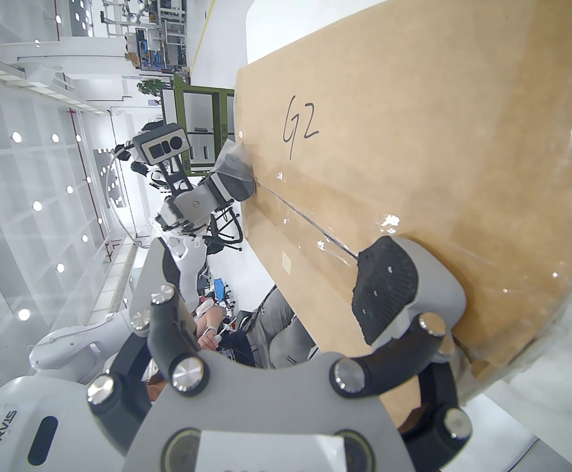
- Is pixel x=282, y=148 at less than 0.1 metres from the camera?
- No.
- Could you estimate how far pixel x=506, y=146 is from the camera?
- 0.060 metres.
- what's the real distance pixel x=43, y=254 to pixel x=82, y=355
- 5.595 metres.
